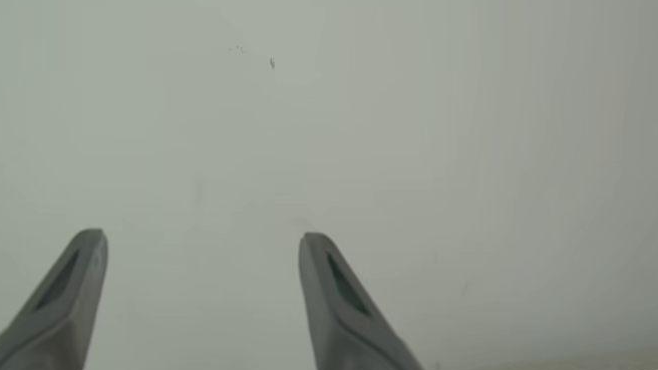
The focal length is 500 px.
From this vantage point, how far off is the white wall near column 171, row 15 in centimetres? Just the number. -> 43.1
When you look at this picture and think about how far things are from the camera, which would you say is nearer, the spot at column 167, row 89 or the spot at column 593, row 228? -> spot at column 167, row 89
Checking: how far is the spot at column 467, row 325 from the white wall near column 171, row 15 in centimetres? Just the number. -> 43.5
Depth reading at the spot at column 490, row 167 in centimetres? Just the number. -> 52.0
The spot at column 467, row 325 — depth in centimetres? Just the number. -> 55.8
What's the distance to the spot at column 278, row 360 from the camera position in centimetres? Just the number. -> 53.0
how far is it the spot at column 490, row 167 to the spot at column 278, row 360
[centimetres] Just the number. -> 29.2
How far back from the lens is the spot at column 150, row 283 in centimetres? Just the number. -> 48.2
